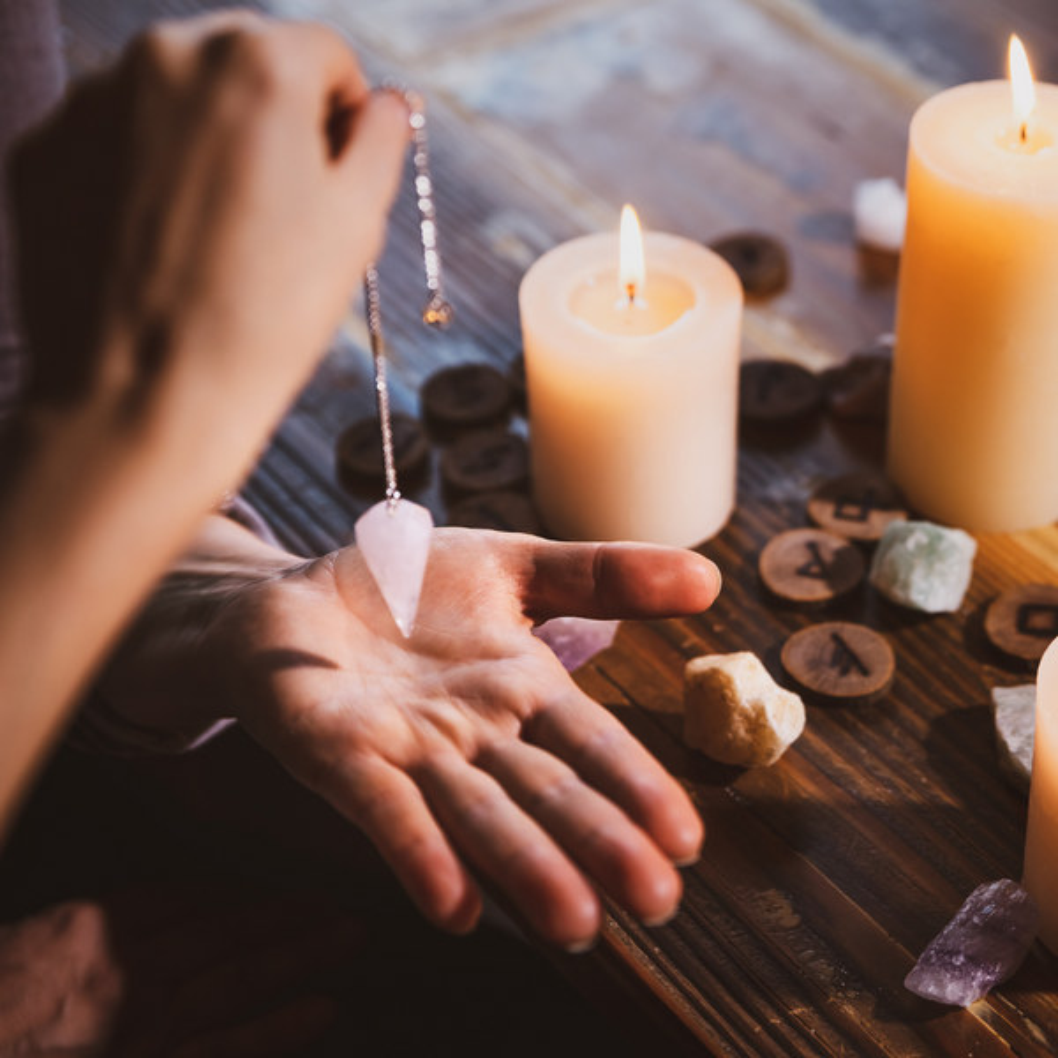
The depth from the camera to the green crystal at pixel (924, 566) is 0.529 metres.
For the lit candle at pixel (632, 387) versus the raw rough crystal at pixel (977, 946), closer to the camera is the raw rough crystal.
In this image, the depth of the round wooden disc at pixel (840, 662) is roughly 0.518 metres.
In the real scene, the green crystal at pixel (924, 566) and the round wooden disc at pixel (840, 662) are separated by 0.039 metres, point to point.
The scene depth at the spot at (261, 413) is 0.386 metres.
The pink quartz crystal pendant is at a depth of 0.463 metres.
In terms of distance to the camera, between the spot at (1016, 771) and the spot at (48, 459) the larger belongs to the spot at (1016, 771).
